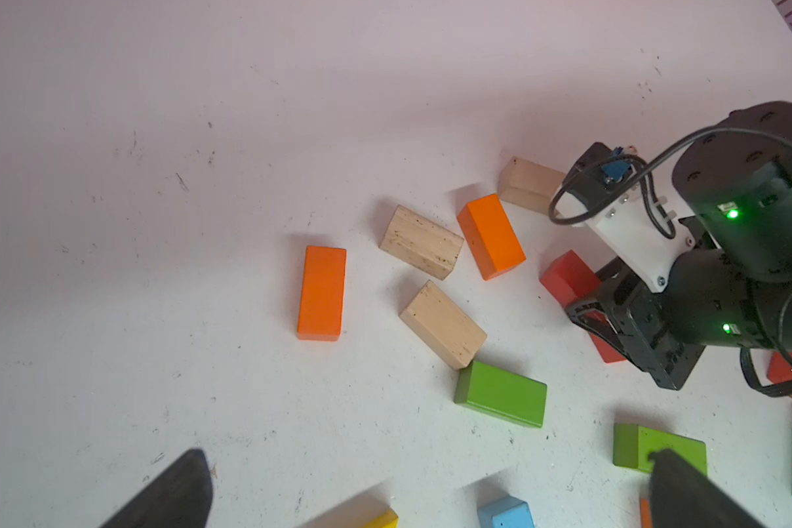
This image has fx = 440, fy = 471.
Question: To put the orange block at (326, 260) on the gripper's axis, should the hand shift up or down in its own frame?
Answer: Shift down.

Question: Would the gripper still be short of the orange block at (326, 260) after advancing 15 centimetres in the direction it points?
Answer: yes

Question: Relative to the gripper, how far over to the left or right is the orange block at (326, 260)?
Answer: 7.0 centimetres left or so.

